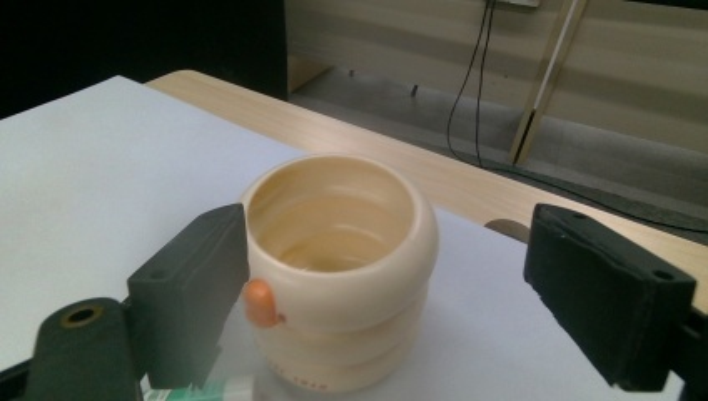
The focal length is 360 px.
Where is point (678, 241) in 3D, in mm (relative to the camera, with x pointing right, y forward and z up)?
(282, 312, -36)

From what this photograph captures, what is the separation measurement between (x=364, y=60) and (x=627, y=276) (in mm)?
1584

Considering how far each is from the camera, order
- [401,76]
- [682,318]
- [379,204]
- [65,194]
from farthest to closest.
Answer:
[401,76]
[65,194]
[379,204]
[682,318]

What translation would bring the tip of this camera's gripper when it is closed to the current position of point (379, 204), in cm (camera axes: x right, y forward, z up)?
(0.6, 9.6, 0.4)

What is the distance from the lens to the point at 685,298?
62 mm

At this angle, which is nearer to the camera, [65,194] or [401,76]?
[65,194]

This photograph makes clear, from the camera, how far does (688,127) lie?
42.44 inches

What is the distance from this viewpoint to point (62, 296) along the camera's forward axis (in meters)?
0.245

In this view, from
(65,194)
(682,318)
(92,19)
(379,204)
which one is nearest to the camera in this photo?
(682,318)

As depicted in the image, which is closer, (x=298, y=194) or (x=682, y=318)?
(x=682, y=318)

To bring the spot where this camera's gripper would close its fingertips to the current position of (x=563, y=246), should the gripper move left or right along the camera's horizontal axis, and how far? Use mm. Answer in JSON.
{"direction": "right", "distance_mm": 39}

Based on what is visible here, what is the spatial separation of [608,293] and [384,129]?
164.5 centimetres

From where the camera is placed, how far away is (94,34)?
2.507ft

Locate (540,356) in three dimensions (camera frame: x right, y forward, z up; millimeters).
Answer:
(111, 214, -93)

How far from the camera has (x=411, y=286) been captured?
156 millimetres

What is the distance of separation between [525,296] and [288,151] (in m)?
0.251

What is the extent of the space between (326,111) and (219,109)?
53.01 inches

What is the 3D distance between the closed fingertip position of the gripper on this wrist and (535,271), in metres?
0.044

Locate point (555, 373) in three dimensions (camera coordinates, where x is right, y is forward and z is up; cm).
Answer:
(11.6, 20.7, -10.0)

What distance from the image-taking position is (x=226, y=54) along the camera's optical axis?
1.067 meters

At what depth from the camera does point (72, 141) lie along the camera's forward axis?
0.387 m

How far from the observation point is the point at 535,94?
1.249m

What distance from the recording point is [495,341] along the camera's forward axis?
22.2cm

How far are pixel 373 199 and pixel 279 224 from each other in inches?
2.24

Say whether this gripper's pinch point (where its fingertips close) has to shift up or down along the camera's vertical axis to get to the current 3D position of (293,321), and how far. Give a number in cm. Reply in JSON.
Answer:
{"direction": "down", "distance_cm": 4.3}

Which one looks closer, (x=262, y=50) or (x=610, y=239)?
(x=610, y=239)
